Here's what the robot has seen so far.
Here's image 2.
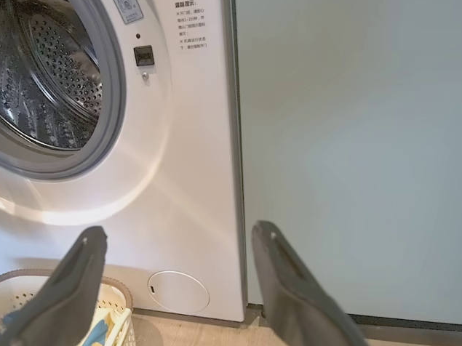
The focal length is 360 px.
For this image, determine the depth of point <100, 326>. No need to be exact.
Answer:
Around 49 cm.
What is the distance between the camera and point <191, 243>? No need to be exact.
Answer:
Around 53 cm.
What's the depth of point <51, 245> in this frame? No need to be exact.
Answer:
Around 59 cm.
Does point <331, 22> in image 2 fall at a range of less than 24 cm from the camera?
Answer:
No.
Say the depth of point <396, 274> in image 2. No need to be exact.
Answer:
Around 51 cm.
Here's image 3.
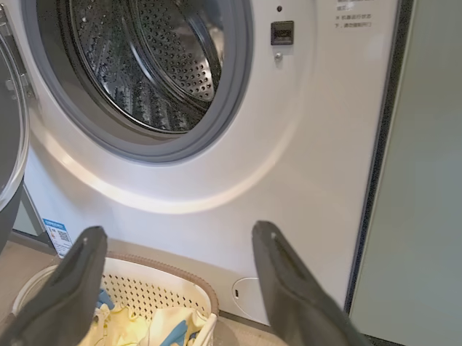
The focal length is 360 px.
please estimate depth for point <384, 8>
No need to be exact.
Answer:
Around 31 cm.
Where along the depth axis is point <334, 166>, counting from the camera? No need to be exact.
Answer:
Around 40 cm.
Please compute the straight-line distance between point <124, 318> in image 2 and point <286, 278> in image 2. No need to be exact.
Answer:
Around 45 cm.
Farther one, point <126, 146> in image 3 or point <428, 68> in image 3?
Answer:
Point <126, 146> in image 3.
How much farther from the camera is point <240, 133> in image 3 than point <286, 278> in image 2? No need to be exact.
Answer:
35 cm.
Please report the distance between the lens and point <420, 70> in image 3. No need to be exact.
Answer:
Around 32 cm.
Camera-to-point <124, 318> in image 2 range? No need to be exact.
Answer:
Around 47 cm.
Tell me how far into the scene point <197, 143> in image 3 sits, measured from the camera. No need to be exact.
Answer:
Around 47 cm.
